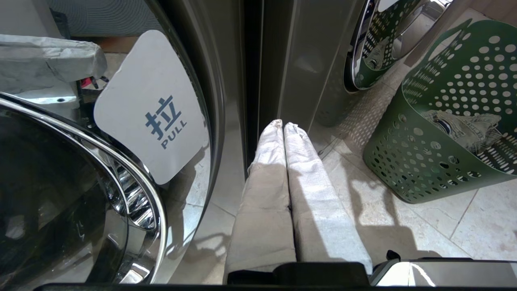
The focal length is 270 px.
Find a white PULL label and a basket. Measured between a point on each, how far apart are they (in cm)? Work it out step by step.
White PULL label: at (148, 114), depth ≈ 14.0 cm
Basket: at (462, 83), depth ≈ 73.2 cm
Difference in the image plane ≈ 66.2 cm
Depth difference = 73.2 - 14.0 = 59.2 cm
Total distance = sqrt(difference in the image plane^2 + depth difference^2) = sqrt(66.2^2 + 59.2^2) = 88.8 cm
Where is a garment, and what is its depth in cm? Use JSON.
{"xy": [473, 131], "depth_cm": 65.4}
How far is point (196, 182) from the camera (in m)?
0.231
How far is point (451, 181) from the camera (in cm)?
53.6
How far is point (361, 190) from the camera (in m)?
0.745
